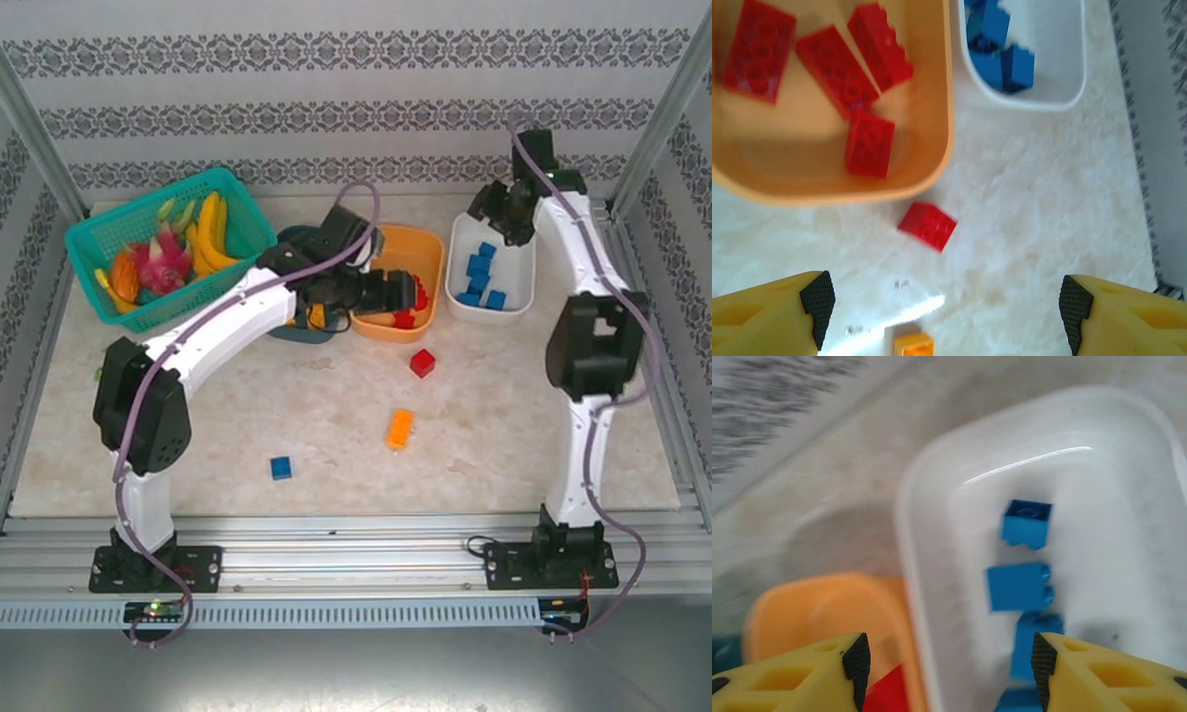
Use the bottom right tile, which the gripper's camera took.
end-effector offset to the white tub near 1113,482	Right 4.6 inches; up 0.7 inches; forward 5.2 inches.
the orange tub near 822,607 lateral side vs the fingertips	Left.
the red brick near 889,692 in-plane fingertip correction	Left 2.0 inches; down 5.9 inches.
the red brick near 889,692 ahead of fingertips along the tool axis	3.6 inches.
